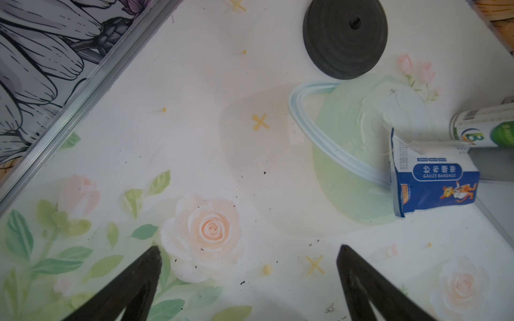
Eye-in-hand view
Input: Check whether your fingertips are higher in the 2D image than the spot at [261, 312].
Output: yes
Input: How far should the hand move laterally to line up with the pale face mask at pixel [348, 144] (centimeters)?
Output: right 13.2 cm
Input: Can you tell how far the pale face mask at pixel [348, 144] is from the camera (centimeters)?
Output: around 24.5 cm
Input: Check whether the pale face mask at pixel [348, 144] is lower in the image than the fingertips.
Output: no
